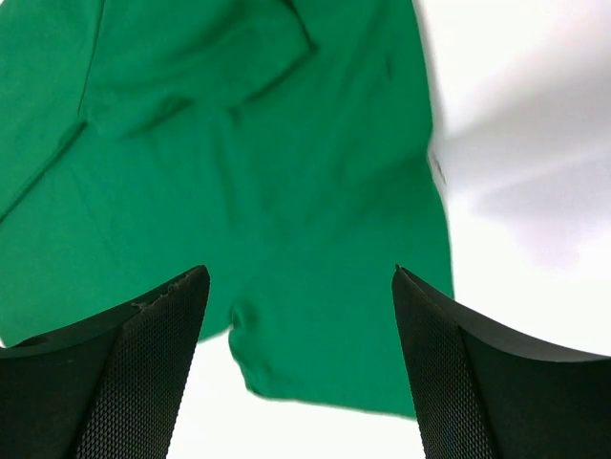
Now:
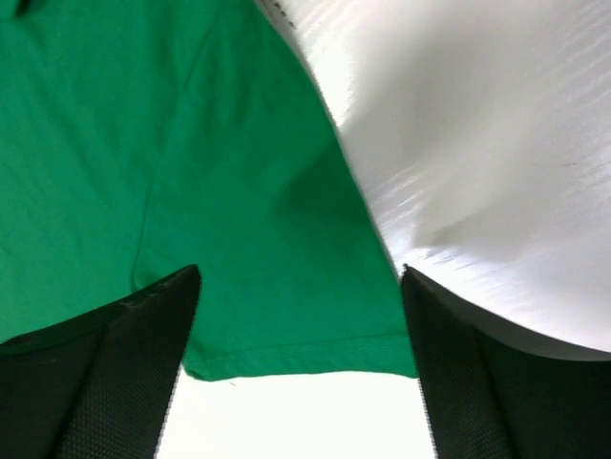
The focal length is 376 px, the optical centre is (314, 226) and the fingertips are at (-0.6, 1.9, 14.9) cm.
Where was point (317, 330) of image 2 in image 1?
[382, 378]
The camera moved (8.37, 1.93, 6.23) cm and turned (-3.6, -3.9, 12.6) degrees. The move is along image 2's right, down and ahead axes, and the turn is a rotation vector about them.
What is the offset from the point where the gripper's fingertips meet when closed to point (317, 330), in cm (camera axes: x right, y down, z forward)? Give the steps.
Same point in image 1: (382, 378)
Lens distortion: small
Corrected for the turn = (382, 378) rotated by (3.6, 3.9, -12.6) degrees = (436, 333)
Parallax in x = 436 - 317 = 119 px
Pixels from centre = 436 - 314 = 122 px
Depth = (focal length × move right - pixels from centre × move ahead) / parallax = (376 × 8.37 - 122 × 6.23) / 119 = (3147.12 - 760.06) / 119 = 2387.06 / 119 = 20.1 cm
Right of the camera = (x - centre x) × depth / focal length = (317 - 314) × 20.1 / 376 = 0.2 cm
Down from the camera = (y - centre y) × depth / focal length = (330 - 226) × 20.1 / 376 = 5.6 cm
From the fingertips = (right, down, depth) - fingertips = (0.2, 5.6, 20.1) - (-0.6, 1.9, 14.9) = (0.8, 3.7, 5.2) cm
Between the fingers? no
